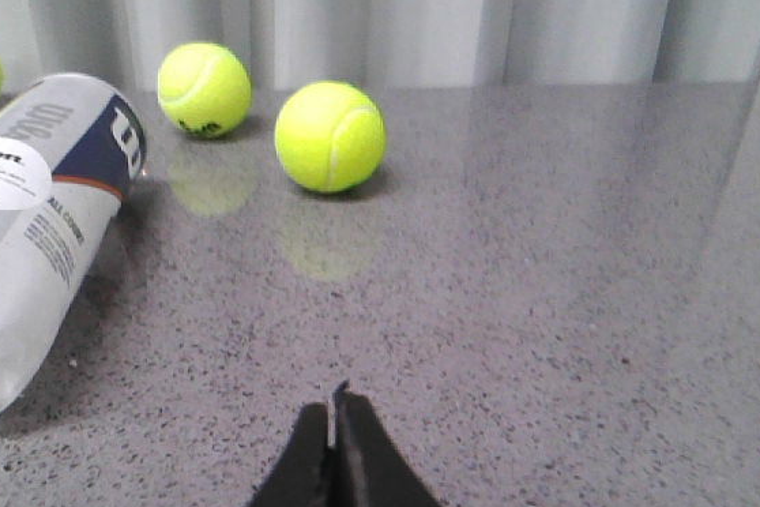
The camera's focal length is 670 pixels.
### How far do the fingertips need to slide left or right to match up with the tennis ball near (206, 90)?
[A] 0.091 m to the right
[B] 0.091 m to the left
B

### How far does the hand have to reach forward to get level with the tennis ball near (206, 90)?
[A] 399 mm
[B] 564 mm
A

